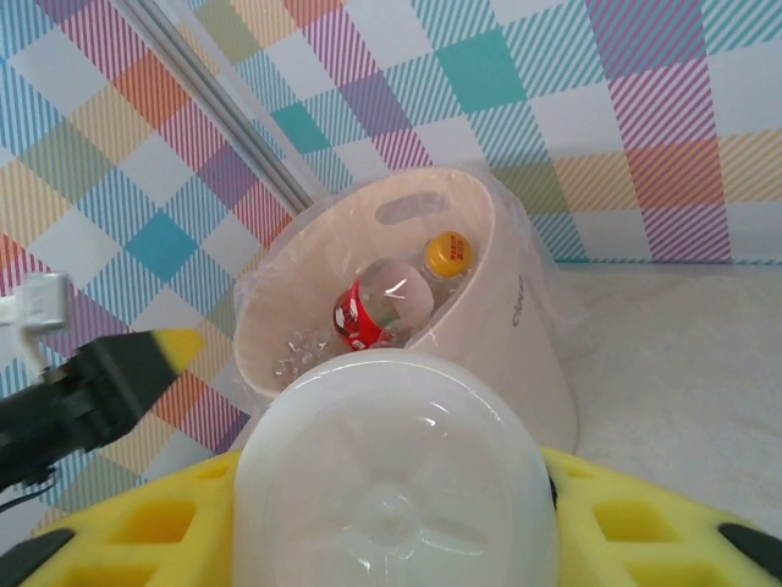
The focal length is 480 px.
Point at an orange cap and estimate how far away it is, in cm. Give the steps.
Pixel: (449, 251)
Endpoints: (426, 265), (469, 244)
Size in the image = √((469 − 426)² + (265 − 244)²) = 48 px
Actual size ≈ 3.3 cm
Depth = focal length × actual size ÷ size in the image = 480 × 3.3 ÷ 48 = 33.0 cm
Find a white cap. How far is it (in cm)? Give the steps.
Pixel: (389, 471)
Endpoints: (238, 468), (545, 468)
Size in the image = 545 − 238 = 307 px
Actual size ≈ 5.0 cm
Depth = focal length × actual size ÷ size in the image = 480 × 5.0 ÷ 307 = 7.8 cm
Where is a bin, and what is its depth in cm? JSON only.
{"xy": [490, 330], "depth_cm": 34.9}
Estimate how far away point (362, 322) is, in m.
0.396
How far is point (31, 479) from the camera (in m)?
0.322
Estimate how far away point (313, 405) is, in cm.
8.0
